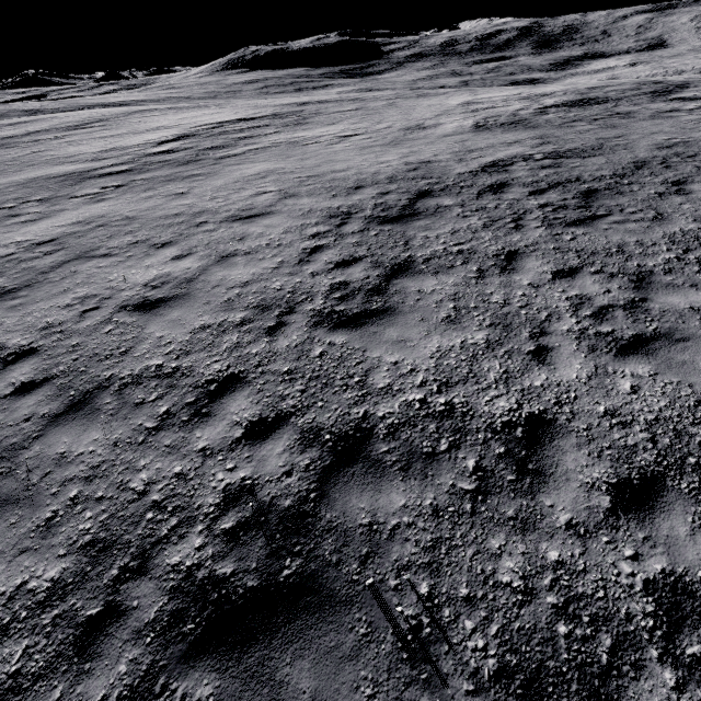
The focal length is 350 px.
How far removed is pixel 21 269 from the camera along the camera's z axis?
8.84 metres

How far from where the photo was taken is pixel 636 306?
550cm

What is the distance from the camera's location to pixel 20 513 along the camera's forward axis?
4.08m

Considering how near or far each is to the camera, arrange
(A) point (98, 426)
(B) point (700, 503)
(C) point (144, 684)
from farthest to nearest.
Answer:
(A) point (98, 426)
(B) point (700, 503)
(C) point (144, 684)

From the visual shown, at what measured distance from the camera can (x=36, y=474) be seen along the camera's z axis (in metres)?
4.42

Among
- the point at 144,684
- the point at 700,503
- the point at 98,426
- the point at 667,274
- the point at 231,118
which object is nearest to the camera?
the point at 144,684

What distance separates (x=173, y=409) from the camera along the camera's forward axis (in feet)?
16.1

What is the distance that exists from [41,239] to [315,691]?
42.8ft

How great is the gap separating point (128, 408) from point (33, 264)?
7039mm

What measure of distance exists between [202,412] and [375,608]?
3.17 meters

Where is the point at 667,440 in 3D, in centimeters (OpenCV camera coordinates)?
(345, 98, 382)

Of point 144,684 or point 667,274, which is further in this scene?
point 667,274

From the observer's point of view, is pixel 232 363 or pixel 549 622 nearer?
pixel 549 622

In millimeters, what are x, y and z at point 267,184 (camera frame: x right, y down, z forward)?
(-2829, -5678, 11992)

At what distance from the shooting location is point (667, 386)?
14.2 ft

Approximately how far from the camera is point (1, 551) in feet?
12.5

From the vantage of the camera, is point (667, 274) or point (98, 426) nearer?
point (98, 426)

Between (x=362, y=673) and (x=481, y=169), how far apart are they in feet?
40.5

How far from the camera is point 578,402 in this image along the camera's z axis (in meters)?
4.29

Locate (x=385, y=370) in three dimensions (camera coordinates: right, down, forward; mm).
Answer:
(491, 289, 4992)

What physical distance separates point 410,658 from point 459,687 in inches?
15.7

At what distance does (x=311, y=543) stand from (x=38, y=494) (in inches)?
135

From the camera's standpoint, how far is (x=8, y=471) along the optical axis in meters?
4.50
